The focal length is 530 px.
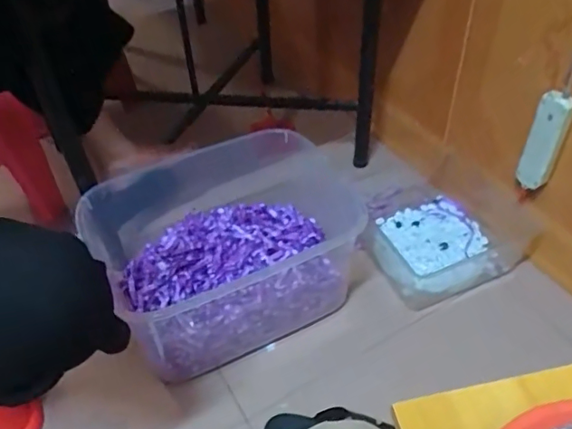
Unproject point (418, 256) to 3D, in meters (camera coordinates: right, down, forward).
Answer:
(0.298, 0.095, 1.176)

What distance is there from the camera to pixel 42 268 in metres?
0.579

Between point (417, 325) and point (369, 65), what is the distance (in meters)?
0.623

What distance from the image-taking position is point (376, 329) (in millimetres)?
1064

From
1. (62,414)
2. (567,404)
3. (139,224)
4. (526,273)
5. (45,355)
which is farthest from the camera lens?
(139,224)

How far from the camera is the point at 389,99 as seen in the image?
131.7 centimetres

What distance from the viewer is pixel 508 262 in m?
1.119

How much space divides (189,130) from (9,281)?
0.924 m

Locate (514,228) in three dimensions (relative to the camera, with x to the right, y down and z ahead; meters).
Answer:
(0.500, 0.031, 1.138)

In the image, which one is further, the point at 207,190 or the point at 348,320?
the point at 207,190

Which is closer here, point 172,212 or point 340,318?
point 340,318

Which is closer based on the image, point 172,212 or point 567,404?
point 567,404

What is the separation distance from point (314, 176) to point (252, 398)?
2.159 feet

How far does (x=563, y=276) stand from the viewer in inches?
42.17

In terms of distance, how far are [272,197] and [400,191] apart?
34.5cm

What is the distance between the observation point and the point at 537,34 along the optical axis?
3.108ft

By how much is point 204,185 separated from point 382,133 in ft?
1.599

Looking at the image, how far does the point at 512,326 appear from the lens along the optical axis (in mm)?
1035

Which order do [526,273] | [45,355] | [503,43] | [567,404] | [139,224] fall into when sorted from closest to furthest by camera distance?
[567,404], [45,355], [503,43], [526,273], [139,224]

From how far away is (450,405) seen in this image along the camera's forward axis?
401 mm

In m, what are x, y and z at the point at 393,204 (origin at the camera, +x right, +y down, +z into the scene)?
(0.277, -0.027, 1.349)

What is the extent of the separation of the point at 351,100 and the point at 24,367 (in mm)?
1001

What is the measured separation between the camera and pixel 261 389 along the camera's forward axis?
0.997 m
